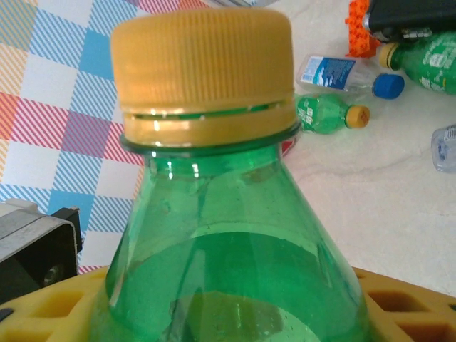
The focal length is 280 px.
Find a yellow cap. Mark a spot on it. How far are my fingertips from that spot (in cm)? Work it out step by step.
Where the fingertips would meet: pixel (229, 277), depth ≈ 9.3 cm
Yellow cap: pixel (203, 68), depth ≈ 5.6 cm
Ahead = object depth - fingertip depth = 5.6 - 9.3 = -3.7 cm
Right of the fingertips ≈ -0.6 cm
Down from the fingertips ≈ -5.6 cm
Straight-line distance = √(ahead² + right² + down²) = √((-3.7)² + (-0.6)² + (-5.6)²) = 6.7 cm
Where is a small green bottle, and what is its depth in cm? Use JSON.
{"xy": [324, 114], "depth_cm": 39.3}
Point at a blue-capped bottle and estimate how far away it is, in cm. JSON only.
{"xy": [349, 75], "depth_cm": 36.7}
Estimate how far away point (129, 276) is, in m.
0.063
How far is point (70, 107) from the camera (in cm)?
58.6
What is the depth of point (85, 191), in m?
0.629
